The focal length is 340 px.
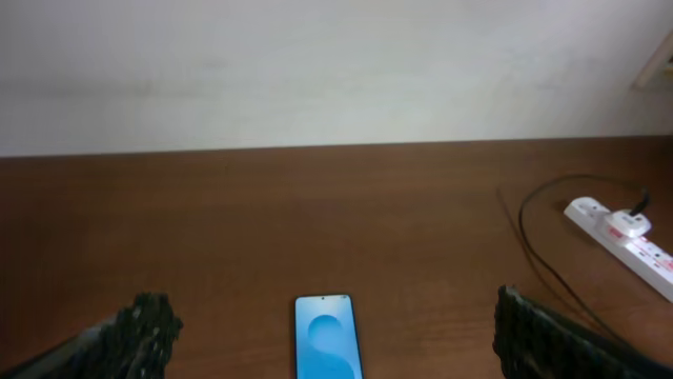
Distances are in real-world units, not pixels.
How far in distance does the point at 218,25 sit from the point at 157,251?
1.116 ft

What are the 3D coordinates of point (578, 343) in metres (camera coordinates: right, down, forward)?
(0.046, 0.029, 0.065)

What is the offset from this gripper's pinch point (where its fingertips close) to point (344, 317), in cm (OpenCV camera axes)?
(1.0, 12.6, 33.2)

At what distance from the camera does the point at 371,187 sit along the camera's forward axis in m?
0.617

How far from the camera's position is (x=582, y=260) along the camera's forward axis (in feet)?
1.775

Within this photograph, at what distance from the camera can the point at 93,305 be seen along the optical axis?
16.30 inches

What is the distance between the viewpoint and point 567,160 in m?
0.744

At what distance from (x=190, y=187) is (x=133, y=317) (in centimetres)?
53.5

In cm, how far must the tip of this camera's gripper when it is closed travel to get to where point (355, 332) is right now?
35.4

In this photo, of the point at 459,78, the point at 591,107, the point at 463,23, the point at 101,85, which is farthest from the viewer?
the point at 591,107

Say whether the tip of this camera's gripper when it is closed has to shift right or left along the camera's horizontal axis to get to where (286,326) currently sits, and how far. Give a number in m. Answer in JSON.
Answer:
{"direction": "left", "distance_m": 0.061}

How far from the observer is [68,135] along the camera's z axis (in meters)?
0.578

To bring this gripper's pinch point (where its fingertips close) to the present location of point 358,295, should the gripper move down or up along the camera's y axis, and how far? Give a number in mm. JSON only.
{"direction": "down", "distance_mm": 108}

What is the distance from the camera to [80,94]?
535mm

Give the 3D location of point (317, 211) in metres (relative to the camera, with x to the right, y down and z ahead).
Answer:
(-0.033, 0.034, 0.563)

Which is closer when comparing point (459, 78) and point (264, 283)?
point (264, 283)

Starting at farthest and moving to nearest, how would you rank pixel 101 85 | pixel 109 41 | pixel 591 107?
pixel 591 107 → pixel 101 85 → pixel 109 41

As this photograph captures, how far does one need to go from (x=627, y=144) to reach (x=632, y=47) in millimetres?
255

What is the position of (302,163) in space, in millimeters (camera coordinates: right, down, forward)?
(-66, -50, 647)

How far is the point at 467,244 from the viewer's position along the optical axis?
21.39 inches

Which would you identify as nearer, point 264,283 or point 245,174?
point 264,283

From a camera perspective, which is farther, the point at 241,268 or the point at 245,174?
the point at 245,174

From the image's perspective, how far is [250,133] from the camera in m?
0.644

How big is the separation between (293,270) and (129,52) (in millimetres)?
406

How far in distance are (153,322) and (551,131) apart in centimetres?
90.9

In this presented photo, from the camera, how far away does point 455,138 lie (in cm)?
75.0

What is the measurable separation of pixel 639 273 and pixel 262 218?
59.5 centimetres
